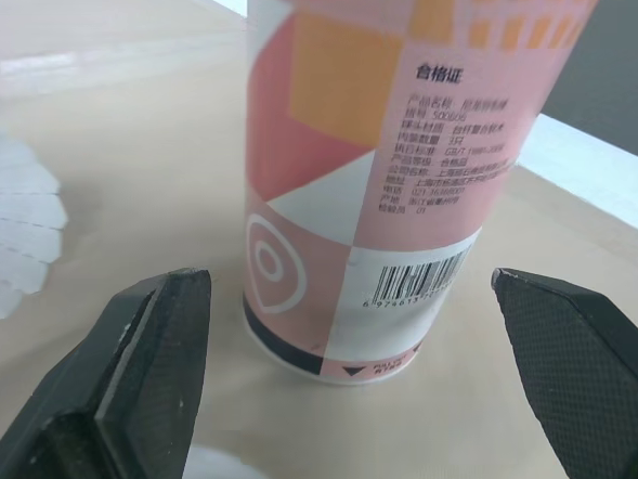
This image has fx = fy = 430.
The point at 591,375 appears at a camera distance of 6.9 cm.
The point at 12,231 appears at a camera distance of 13.4 cm.
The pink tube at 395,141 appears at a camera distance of 7.1 cm.
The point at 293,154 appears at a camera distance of 8.1 cm.
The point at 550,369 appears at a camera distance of 8.0 cm.
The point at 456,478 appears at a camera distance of 10.1 cm.
